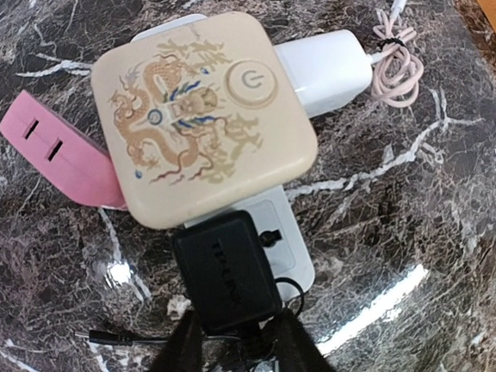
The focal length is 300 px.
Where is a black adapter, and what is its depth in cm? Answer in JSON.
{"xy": [220, 256], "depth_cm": 8.3}
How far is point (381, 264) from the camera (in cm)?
15.8
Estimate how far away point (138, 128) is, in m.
0.075
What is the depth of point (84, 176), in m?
0.078
